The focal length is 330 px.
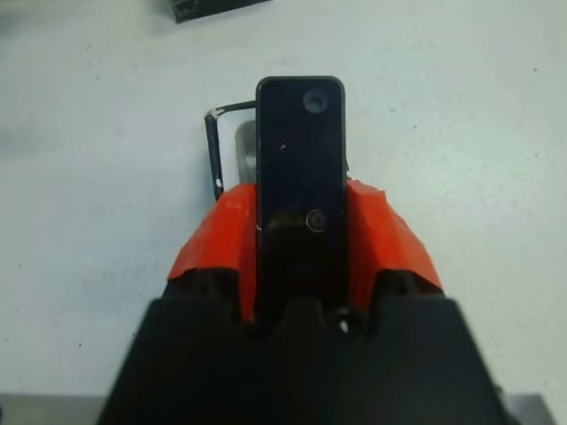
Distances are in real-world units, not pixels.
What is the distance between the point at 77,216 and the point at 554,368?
0.19 metres

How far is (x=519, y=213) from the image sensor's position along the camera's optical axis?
125 millimetres

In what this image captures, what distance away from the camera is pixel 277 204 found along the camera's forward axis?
111 millimetres

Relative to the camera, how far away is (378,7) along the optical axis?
161 mm

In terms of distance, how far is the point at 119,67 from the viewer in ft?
0.55

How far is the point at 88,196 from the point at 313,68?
11.5cm

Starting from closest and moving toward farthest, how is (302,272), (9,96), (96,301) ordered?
(302,272) → (96,301) → (9,96)

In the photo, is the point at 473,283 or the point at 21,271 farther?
the point at 21,271

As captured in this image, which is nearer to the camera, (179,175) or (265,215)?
(265,215)

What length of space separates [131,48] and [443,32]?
0.492ft

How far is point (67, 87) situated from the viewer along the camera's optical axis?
168 mm

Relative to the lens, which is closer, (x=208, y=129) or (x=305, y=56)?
(x=208, y=129)

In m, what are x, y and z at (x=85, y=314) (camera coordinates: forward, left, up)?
(0.134, 0.078, -0.041)

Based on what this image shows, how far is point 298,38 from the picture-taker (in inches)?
6.33

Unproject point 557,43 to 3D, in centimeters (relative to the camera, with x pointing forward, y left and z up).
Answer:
(14.4, -12.3, 7.6)

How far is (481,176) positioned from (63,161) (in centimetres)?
18.1

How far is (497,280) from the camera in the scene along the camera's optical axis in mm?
119

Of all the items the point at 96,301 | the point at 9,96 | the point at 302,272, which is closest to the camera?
the point at 302,272

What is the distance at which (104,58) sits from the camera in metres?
0.17

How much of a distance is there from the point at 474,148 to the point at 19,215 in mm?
197

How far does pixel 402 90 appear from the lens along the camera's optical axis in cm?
14.6

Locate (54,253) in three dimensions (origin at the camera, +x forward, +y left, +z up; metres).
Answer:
(0.143, 0.096, -0.017)

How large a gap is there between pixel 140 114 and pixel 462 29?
154 mm
